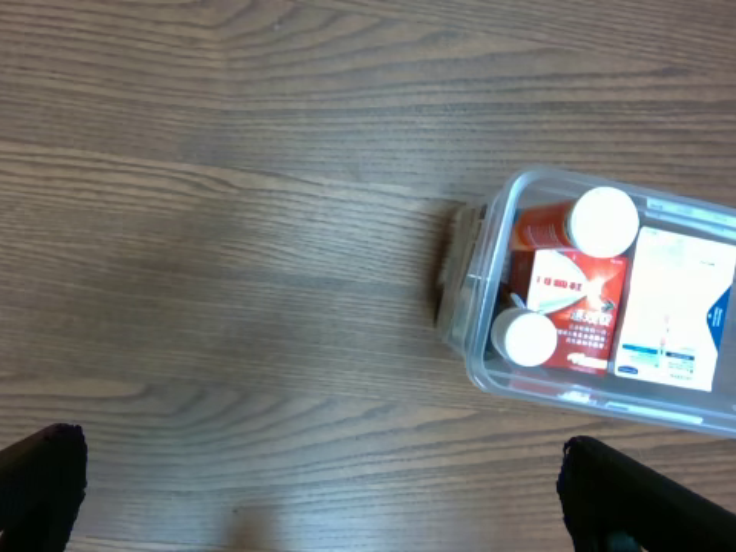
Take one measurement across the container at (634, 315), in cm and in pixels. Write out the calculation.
Physical size ~ 14.1 cm
Endpoints: (614, 416), (659, 191)
Apparent size = sqrt((659 - 614)**2 + (416 - 191)**2) = 229 px
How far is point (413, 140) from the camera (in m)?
0.37
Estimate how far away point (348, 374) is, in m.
0.38
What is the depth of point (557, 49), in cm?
37.3
